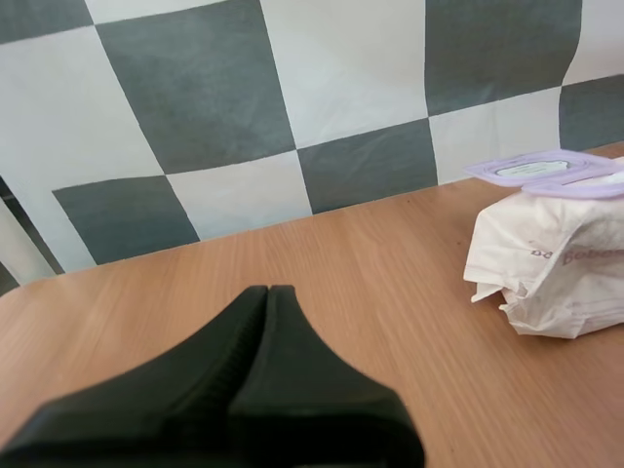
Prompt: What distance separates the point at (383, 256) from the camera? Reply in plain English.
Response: It's 36.7 centimeters away.

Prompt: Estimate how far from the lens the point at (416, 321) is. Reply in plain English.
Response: I'd estimate 29.2 centimeters.

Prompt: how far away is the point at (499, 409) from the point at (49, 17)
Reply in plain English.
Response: approx 48.7 centimeters

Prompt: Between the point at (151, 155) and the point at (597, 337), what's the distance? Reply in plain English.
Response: I'd say 43.7 centimeters.

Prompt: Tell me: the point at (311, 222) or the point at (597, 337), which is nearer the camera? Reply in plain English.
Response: The point at (597, 337), by the look of it.

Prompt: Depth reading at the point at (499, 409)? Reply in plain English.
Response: It's roughly 22.2 centimeters from the lens.

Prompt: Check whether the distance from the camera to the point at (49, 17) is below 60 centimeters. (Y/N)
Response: Y.

